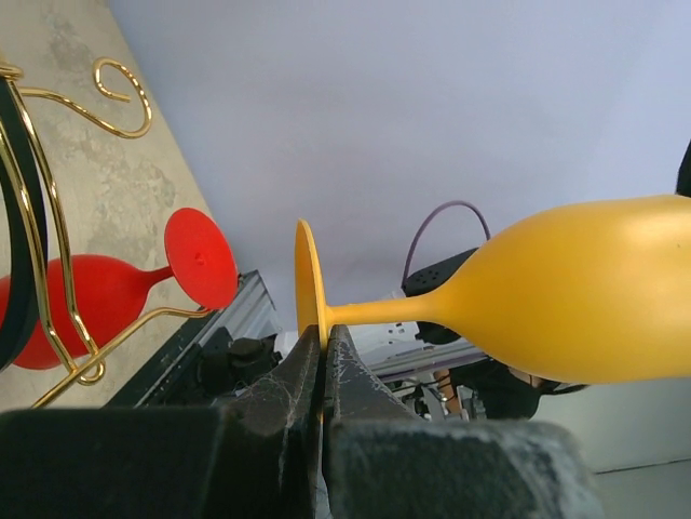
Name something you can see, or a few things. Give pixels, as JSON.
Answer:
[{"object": "yellow glass", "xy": [561, 290]}]

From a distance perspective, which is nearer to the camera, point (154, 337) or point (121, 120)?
point (154, 337)

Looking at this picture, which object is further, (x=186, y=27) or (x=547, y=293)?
(x=186, y=27)

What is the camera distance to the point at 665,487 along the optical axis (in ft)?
8.893

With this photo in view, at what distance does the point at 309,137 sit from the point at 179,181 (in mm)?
245

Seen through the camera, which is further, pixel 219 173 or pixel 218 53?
pixel 219 173

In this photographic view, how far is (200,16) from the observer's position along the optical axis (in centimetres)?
71.8

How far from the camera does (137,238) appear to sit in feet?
1.991

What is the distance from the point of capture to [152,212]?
65.4cm

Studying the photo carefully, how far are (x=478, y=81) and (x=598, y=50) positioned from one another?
7.17 inches

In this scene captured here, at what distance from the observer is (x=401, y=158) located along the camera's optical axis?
76.3cm

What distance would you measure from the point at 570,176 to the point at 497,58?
9.40 inches

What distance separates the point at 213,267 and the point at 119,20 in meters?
0.676

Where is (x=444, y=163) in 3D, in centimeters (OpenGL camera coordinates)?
(16.8, 17.8, -75.4)

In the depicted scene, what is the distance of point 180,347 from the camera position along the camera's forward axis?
0.633 metres

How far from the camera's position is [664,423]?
2.712 meters

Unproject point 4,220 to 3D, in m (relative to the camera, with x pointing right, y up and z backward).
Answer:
(-0.363, 0.045, -0.434)

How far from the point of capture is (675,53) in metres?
0.632
